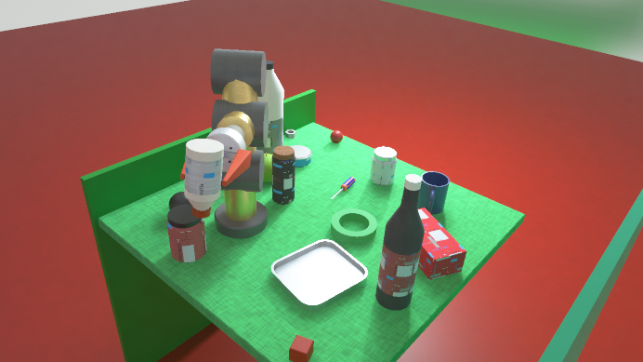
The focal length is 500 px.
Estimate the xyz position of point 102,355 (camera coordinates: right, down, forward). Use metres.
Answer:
(-0.719, 0.574, 1.648)

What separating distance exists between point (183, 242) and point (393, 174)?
2.070 ft

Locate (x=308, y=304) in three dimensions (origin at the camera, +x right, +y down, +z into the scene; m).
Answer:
(-0.025, 0.251, 1.014)

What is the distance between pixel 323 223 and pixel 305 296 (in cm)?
26.1

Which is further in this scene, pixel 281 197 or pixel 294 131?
pixel 294 131

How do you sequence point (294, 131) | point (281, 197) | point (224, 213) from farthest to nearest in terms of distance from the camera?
point (294, 131) > point (281, 197) > point (224, 213)

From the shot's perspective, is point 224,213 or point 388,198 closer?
point 224,213

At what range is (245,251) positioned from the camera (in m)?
1.17

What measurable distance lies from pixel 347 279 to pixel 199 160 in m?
0.48

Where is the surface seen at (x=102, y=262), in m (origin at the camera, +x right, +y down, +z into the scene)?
(-0.581, 0.217, 1.330)

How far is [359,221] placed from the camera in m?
1.29

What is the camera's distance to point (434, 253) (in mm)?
1104

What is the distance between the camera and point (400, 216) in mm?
937

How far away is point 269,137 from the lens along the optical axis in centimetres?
144.0

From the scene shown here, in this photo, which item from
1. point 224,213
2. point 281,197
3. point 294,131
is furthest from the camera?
point 294,131

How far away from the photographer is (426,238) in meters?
1.15

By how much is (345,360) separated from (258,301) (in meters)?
0.22

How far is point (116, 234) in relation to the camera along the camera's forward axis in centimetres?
120.6

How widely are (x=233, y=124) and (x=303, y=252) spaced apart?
34.6cm

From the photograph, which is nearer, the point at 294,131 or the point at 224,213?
the point at 224,213

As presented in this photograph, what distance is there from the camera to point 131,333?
1502 mm

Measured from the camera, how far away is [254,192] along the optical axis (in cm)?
119.7

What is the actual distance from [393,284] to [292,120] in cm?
83.5
